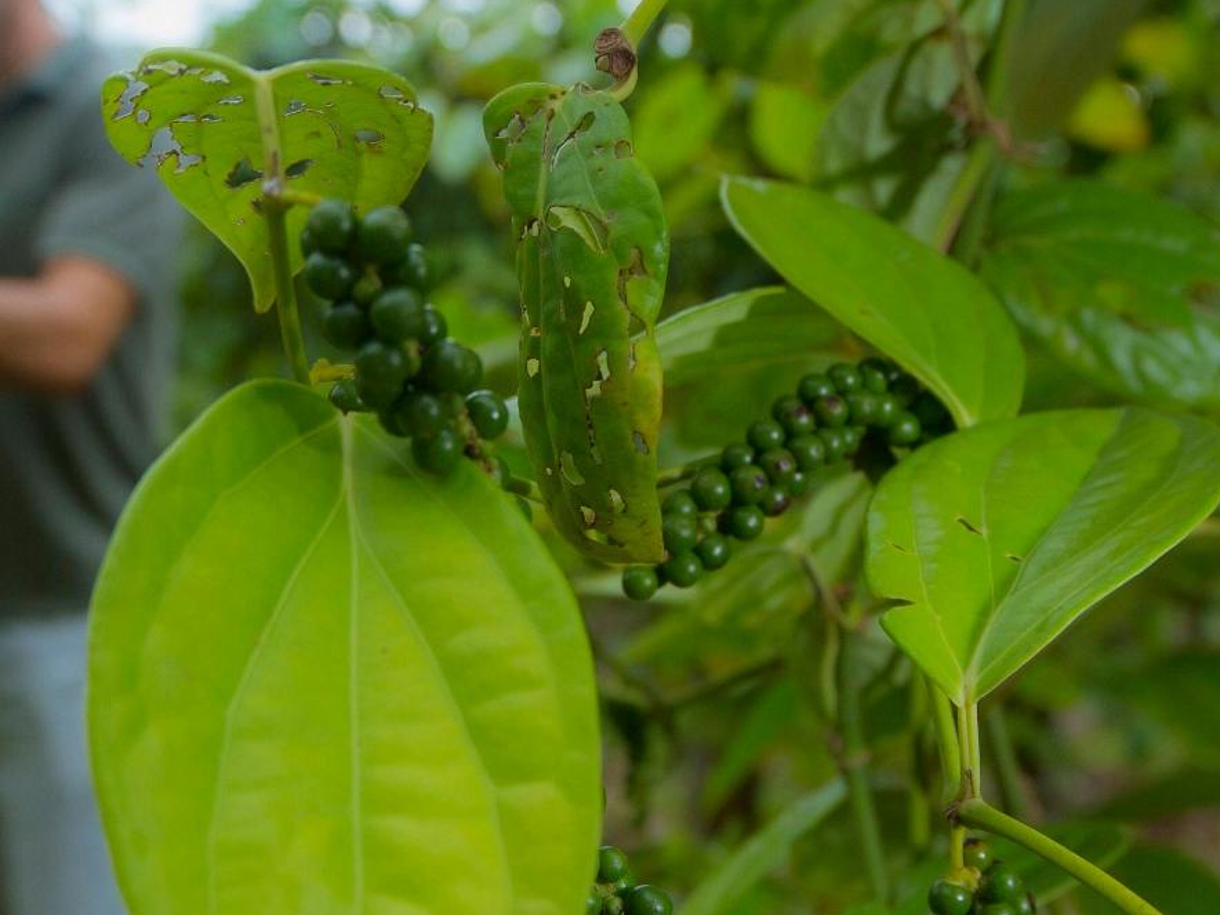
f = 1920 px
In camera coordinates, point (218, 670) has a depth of 0.600 m.
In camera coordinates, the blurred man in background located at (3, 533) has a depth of 2.175 m.
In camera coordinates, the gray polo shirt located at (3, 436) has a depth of 2.128 m.
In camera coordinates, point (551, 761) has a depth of 0.592 m.
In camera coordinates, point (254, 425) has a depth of 0.616 m.
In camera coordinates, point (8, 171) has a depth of 2.166 m.
